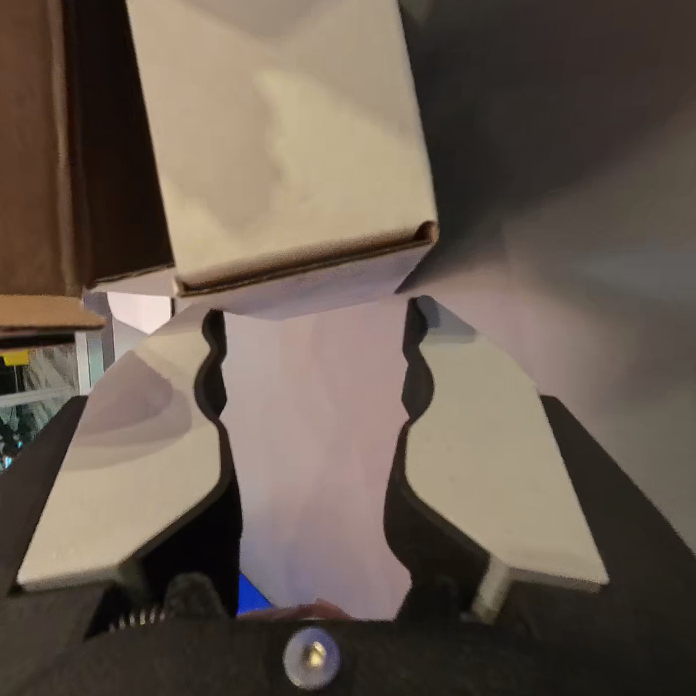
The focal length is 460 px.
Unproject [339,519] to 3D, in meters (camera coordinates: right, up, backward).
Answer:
(-0.006, -0.088, -0.237)

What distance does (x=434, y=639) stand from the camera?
5.2cm

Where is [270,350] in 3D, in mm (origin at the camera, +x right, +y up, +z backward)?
(-47, -1, -264)

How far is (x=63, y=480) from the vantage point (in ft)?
0.23

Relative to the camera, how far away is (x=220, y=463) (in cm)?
7.5

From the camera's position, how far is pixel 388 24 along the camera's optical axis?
80 mm

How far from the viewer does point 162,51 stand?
3.16 inches

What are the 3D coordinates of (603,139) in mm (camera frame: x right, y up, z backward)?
(69, 57, -130)

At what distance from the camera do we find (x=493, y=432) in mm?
84

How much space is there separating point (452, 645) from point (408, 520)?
2.1 centimetres

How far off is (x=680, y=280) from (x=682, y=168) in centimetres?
2.8

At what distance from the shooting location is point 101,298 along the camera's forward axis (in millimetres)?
502

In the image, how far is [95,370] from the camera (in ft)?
1.84

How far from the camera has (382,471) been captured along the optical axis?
0.21 meters
